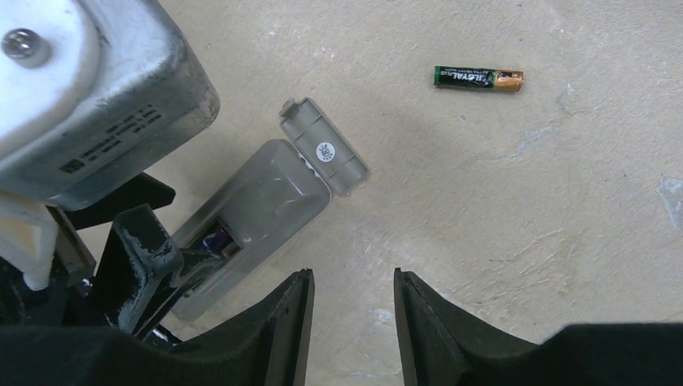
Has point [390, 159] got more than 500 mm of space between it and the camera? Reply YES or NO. NO
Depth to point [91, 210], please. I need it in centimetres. 19.0 cm
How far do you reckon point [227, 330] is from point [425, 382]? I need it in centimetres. 4.5 cm
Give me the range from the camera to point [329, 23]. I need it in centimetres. 21.0 cm
